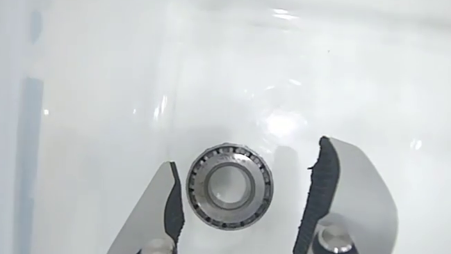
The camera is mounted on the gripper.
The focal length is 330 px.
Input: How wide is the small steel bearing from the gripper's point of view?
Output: 3.7 centimeters
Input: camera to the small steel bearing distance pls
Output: 14.5 centimeters
